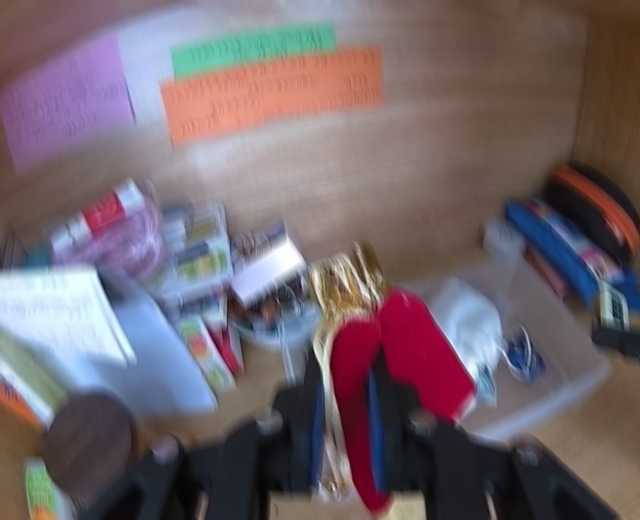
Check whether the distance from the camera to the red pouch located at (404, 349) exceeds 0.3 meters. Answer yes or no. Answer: No
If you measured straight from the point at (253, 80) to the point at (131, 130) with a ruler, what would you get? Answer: My estimate is 0.122 meters.
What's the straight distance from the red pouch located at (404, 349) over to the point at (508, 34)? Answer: I'd say 0.384 meters.
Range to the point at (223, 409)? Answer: Around 0.310 meters.
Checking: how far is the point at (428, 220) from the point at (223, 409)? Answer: 0.330 meters or so.
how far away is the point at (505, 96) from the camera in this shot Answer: It's about 0.337 meters away.
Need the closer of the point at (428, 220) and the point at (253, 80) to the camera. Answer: Looks like the point at (253, 80).
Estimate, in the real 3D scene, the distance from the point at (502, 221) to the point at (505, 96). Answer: Just about 0.186 meters.
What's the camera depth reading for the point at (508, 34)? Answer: 0.286 meters or so.
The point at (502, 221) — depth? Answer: The point at (502, 221) sits about 0.445 meters away.
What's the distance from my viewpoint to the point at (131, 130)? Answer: Close to 0.266 meters.
